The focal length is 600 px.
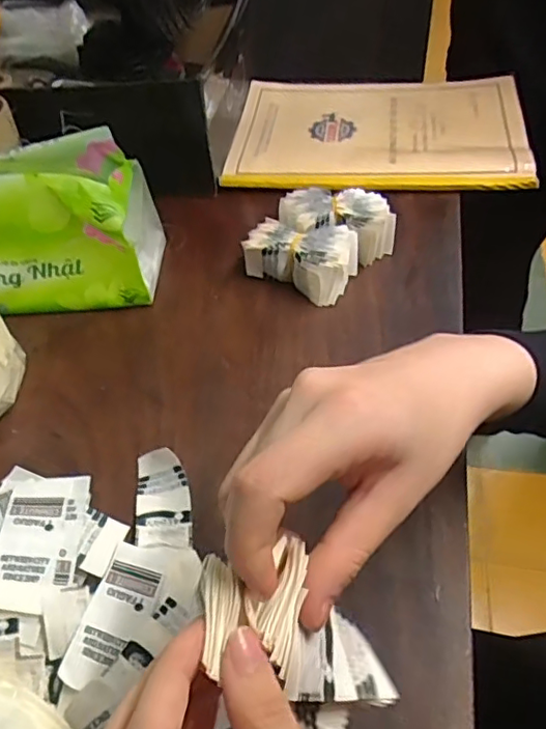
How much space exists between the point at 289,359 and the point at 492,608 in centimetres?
83.5

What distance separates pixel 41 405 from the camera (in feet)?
1.411

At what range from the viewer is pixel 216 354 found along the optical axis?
0.459m

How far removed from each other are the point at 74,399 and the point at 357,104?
19.18 inches

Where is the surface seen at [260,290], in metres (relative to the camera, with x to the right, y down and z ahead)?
(-0.011, -0.061, 0.502)

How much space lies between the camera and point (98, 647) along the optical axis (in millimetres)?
309

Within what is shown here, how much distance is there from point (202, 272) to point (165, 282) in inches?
1.32

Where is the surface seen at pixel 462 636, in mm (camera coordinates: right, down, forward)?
(96, 139, 318)

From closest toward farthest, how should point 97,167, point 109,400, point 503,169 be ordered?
point 109,400 → point 97,167 → point 503,169

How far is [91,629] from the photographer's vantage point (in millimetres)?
314

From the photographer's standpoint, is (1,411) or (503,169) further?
(503,169)

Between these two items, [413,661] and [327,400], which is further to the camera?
[413,661]

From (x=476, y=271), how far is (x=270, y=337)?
69.6 cm

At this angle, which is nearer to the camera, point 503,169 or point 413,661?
point 413,661

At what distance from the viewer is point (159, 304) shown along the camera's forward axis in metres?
0.500

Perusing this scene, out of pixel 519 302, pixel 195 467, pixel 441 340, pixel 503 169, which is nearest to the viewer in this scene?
pixel 441 340

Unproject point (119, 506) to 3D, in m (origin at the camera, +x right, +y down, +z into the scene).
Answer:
(-0.095, 0.088, 0.368)

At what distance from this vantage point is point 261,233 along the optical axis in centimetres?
49.7

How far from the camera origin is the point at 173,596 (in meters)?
0.326

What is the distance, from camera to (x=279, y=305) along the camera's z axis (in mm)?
489

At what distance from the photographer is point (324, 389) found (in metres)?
0.214

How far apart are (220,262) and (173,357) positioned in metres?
0.108

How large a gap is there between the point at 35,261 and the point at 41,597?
266 millimetres
